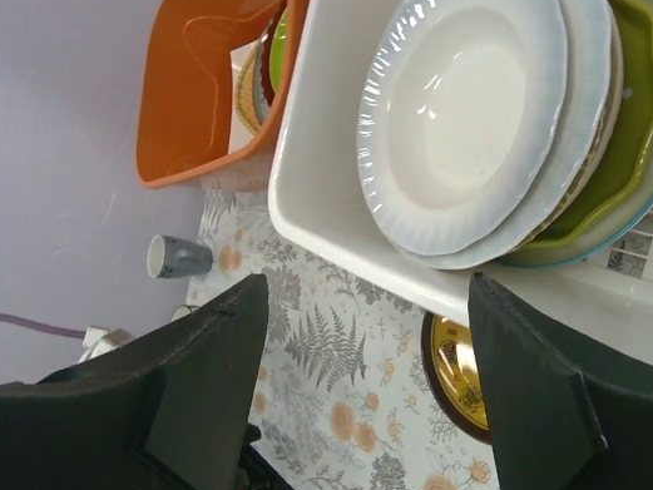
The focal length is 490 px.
Q1. The cup at (x=173, y=257) — how long is it?
A1. 10.2 centimeters or so.

Q2. Wider than 14 centimeters? I mean the cup at (x=173, y=257).
A2. no

Q3. distance camera the white plate at (x=463, y=98)
A3. Approximately 32.8 centimeters.

Q4. Which is the far one, the gold plate at (x=449, y=359) or the orange tub at (x=219, y=6)?
A4. The orange tub is further away.

